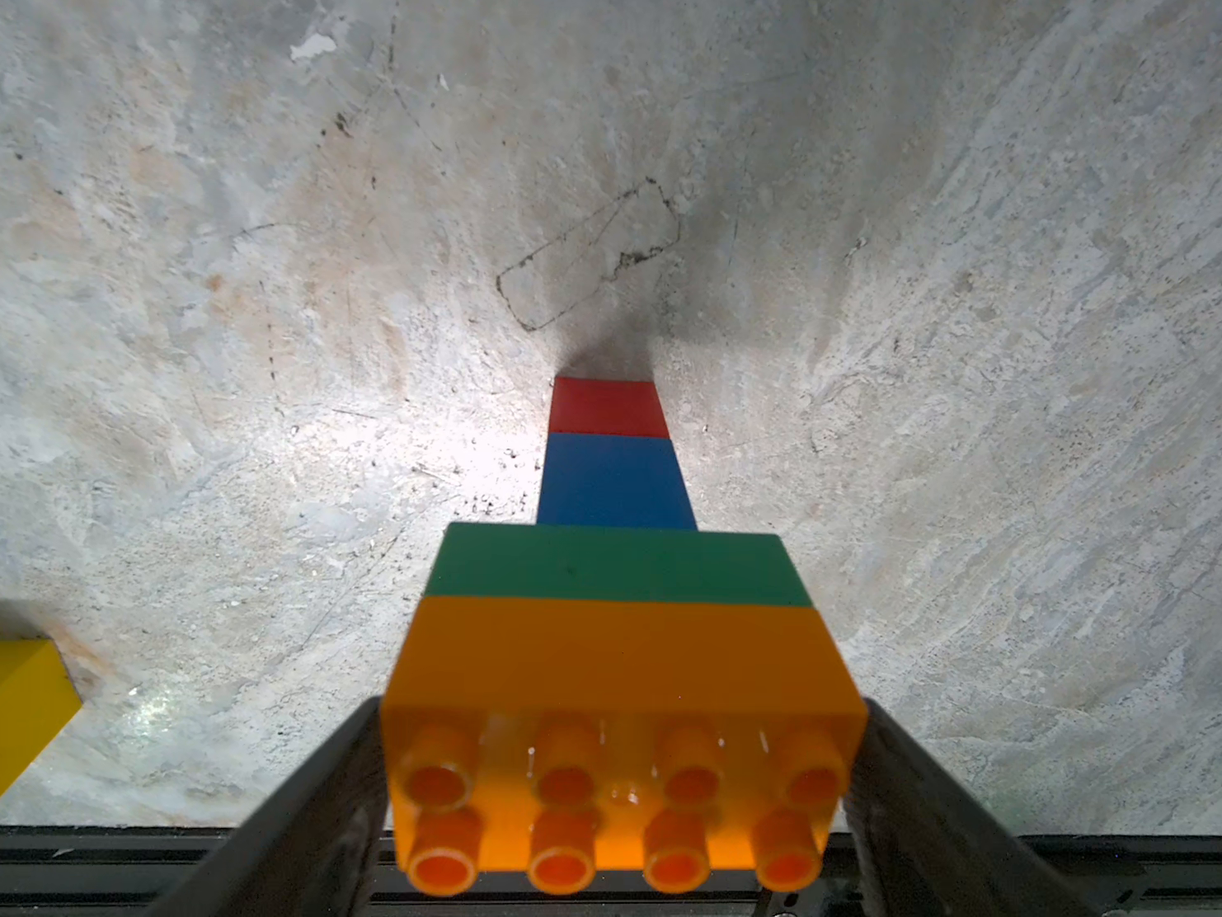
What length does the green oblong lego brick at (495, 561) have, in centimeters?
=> 6.1
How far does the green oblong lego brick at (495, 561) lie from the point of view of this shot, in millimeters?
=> 92
